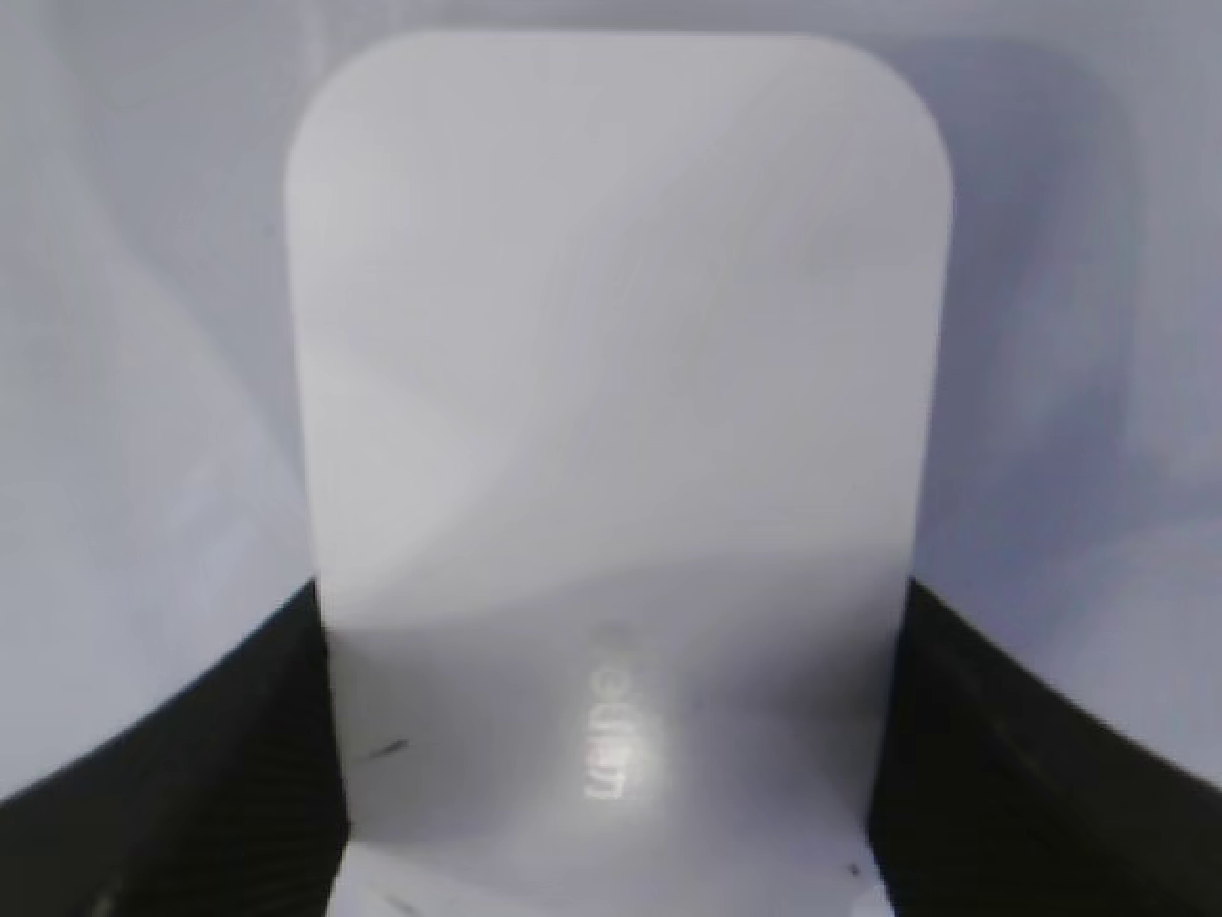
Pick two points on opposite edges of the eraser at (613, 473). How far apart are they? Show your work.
Real size ≈ 6.0 cm
Edges: (308, 473), (921, 473)
Apparent size = 921 - 308 = 613 px
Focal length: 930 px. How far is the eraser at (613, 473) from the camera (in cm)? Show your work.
Distance = focal length · real size / apparent size = 930 · 6.0 / 613 = 9.1 cm
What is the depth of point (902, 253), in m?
0.085
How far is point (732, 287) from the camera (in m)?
0.086
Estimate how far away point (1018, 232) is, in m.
0.116
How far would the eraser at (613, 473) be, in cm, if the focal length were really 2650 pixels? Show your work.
Distance = focal length · real size / apparent size = 2650 · 6.0 / 613 = 25.9 cm
